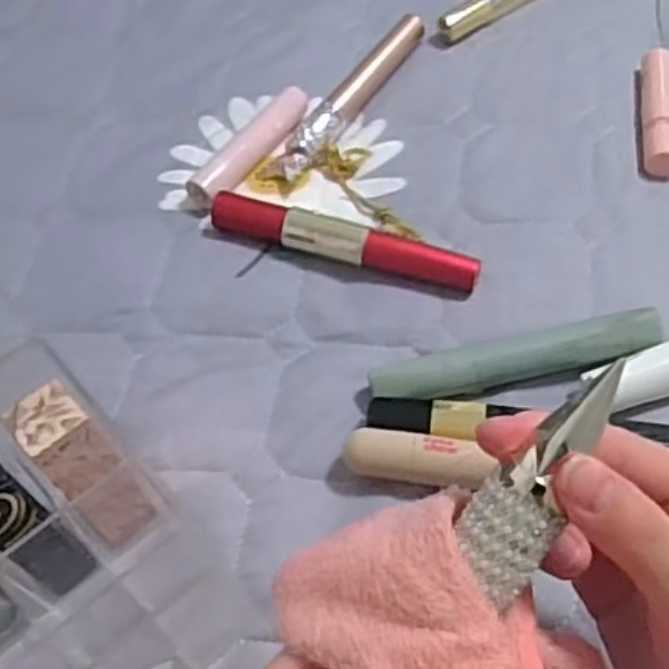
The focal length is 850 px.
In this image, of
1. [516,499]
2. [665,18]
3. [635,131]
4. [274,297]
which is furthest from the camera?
[665,18]

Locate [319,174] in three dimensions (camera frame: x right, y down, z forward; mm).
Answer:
(-7, -81, 444)

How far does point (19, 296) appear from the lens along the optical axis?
1.378 feet

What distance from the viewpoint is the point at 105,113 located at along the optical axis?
1.590 feet

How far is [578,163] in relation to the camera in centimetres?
43.5

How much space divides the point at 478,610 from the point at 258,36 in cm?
39.8

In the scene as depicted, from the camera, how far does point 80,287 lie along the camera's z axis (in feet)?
1.37

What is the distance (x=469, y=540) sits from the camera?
0.690 ft

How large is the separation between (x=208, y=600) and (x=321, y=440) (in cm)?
8.0

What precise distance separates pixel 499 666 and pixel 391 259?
228 millimetres

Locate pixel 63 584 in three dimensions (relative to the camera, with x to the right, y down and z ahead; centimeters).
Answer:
(-10.4, 9.6, 32.4)

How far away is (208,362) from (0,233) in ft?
0.47

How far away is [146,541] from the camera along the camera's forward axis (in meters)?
0.34

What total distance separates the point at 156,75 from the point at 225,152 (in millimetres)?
91

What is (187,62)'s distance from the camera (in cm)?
50.1

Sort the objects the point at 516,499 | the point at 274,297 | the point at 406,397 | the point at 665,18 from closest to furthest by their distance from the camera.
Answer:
the point at 516,499 < the point at 406,397 < the point at 274,297 < the point at 665,18

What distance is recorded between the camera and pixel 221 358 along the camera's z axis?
388mm

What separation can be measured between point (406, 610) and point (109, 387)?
21.4cm

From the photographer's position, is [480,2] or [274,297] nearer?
[274,297]

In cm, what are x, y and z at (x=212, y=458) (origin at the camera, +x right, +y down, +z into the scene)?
(-5.1, 5.2, 35.6)

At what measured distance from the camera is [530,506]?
20.5 centimetres

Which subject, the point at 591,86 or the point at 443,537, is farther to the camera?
the point at 591,86
